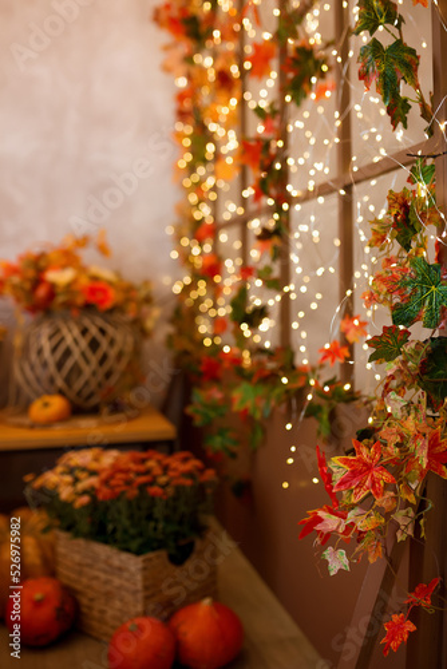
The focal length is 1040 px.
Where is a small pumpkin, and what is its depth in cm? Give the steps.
Pixel: (40, 610)
Edges: (11, 633), (64, 588)
Span in pixels = sqrt((64 - 11)^2 + (633 - 588)^2) = 70 px
Physical span ≈ 12.2 cm
Distance = focal length * physical span / span in pixels = 1040 * 12.2 / 70 = 181.3 cm
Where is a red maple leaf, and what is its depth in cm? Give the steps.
Pixel: (363, 472)
Edges: (359, 501), (366, 446)
Span in pixels = sqrt((366 - 359)^2 + (501 - 446)^2) = 55 px
Physical span ≈ 7.2 cm
Distance = focal length * physical span / span in pixels = 1040 * 7.2 / 55 = 136.1 cm
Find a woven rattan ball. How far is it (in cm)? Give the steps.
Pixel: (75, 356)
Edges: (14, 367), (138, 345)
Span in pixels = sqrt((138 - 14)^2 + (367 - 345)^2) = 126 px
Physical span ≈ 27.8 cm
Distance = focal length * physical span / span in pixels = 1040 * 27.8 / 126 = 229.5 cm
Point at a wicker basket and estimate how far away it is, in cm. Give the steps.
Pixel: (130, 581)
Edges: (63, 582), (216, 580)
Span in pixels = sqrt((216 - 63)^2 + (582 - 580)^2) = 153 px
Physical span ≈ 26.7 cm
Distance = focal length * physical span / span in pixels = 1040 * 26.7 / 153 = 181.5 cm
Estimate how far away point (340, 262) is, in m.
1.65
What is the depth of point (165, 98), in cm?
258.6
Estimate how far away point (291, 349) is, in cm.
185.8
